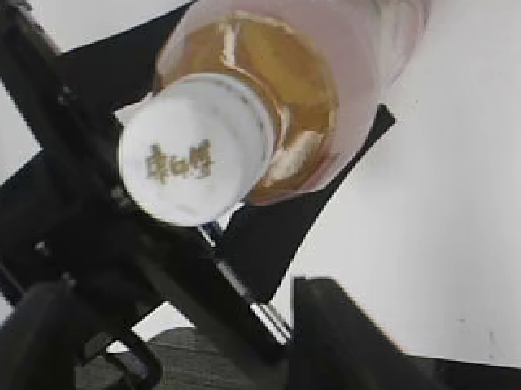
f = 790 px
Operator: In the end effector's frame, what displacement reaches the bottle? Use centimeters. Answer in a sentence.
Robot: The bottle is 2.5 cm to the right, 1.8 cm up and 8.4 cm forward.
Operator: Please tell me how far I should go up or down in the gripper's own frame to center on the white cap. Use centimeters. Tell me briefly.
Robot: 1.1 cm up relative to the gripper axis.
